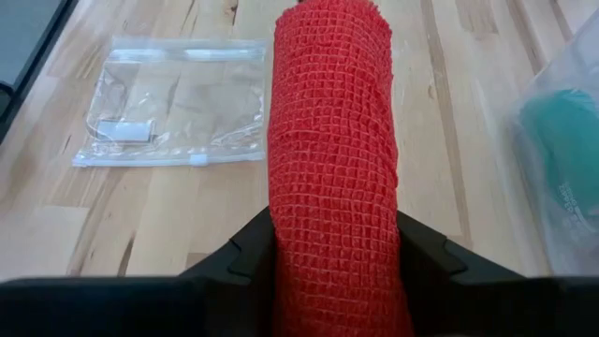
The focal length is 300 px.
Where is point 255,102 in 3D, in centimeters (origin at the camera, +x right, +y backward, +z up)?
(-4.1, -29.3, 6.2)

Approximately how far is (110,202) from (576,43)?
38.1 cm

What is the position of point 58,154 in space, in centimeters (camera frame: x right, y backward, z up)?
(-21.0, -26.2, 1.0)

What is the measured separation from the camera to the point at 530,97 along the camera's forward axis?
0.897ft

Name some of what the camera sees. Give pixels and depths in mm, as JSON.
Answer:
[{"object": "bandage", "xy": [333, 140], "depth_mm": 82}]

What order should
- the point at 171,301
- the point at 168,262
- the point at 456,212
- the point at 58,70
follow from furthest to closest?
the point at 58,70, the point at 456,212, the point at 168,262, the point at 171,301

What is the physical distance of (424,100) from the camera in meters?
0.301

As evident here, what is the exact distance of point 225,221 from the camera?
0.788ft

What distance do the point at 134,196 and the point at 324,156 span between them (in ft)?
0.717

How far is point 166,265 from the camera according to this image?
0.223 m

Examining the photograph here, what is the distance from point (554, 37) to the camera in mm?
344

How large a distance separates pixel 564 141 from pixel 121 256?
1.144 feet

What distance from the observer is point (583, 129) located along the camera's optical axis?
0.221 metres

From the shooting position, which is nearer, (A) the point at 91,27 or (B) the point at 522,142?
(B) the point at 522,142

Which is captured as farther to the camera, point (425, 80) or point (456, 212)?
point (425, 80)

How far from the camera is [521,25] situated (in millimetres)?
351

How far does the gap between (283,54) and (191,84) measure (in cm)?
23.2

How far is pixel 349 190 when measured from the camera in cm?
7.8
